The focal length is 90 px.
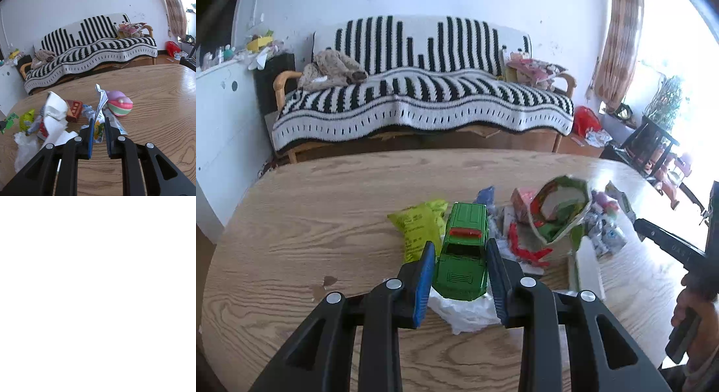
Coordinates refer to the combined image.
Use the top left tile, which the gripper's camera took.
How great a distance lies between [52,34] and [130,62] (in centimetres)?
126.5

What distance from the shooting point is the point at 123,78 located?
0.33 metres

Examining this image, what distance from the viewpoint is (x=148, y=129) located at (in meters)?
0.16

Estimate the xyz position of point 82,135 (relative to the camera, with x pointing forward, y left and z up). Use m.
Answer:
(0.087, 0.015, -0.037)

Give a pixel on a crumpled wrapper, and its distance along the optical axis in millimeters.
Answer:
[100, 128], 129 millimeters

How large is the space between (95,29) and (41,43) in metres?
0.91

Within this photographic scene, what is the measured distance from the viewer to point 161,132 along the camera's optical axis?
14.7cm

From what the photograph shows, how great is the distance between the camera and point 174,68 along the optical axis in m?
0.30

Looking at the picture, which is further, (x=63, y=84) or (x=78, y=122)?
(x=63, y=84)

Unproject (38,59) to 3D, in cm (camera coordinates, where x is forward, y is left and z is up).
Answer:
(110.6, 90.1, 58.0)

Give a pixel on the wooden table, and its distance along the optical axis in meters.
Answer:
[167,105], 0.188 meters

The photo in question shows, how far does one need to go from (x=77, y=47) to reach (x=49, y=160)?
1359 millimetres

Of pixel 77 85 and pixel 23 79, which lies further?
pixel 23 79

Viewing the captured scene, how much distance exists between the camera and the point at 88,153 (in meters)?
0.07

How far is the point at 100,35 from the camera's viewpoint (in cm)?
112.1

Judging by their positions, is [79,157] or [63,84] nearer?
[79,157]

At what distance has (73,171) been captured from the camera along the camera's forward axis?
4.3 cm

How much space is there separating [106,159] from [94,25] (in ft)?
4.96

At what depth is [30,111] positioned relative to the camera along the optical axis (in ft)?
0.88
